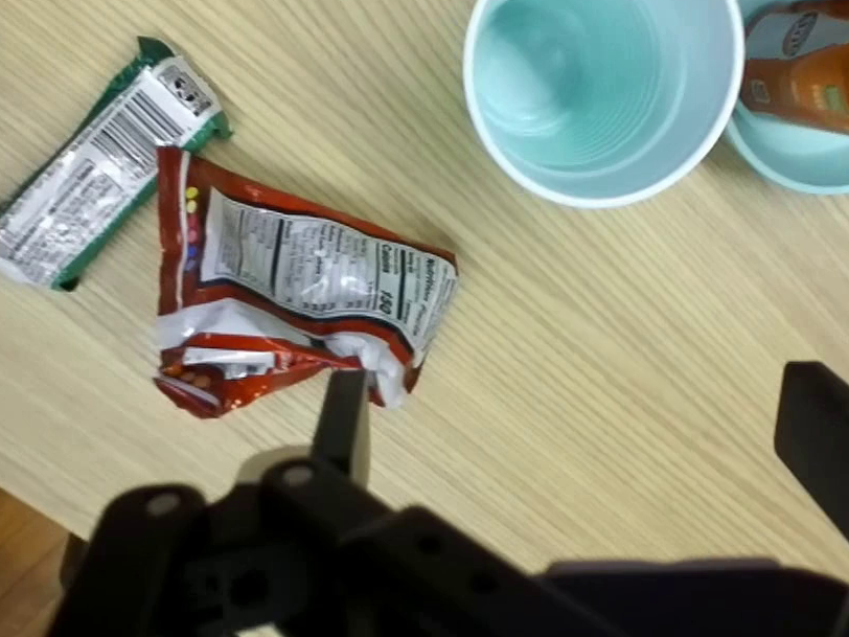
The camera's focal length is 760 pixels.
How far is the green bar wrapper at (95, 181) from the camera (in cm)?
34.7
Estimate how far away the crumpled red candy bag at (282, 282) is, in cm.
33.6
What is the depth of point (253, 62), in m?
0.345
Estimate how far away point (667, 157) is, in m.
0.268
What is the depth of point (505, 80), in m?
0.358
